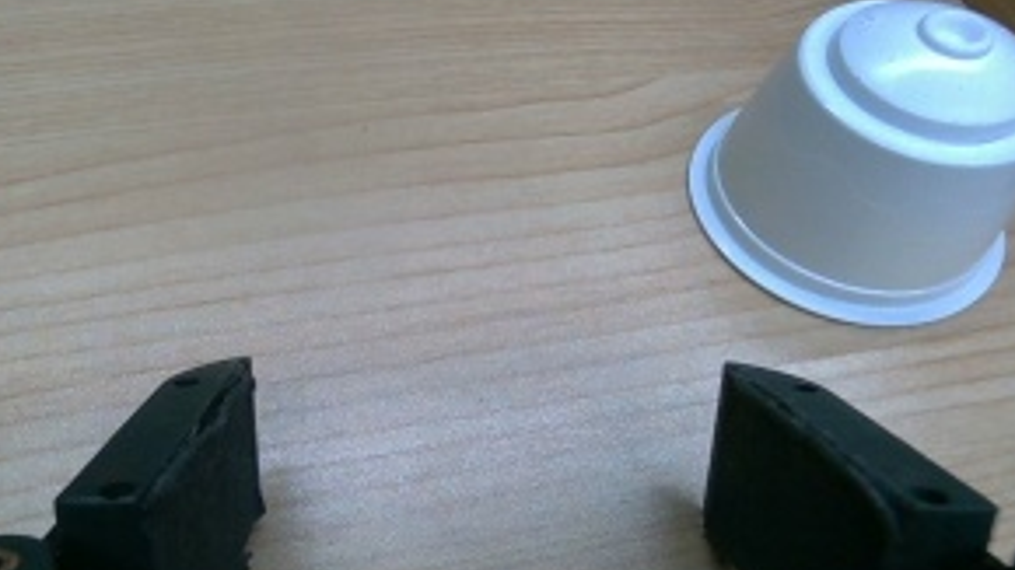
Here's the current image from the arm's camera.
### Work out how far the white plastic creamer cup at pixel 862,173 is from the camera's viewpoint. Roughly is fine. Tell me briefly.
The white plastic creamer cup at pixel 862,173 lies at roughly 11 cm from the camera.

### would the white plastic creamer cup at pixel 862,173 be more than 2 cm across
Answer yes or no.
Yes.

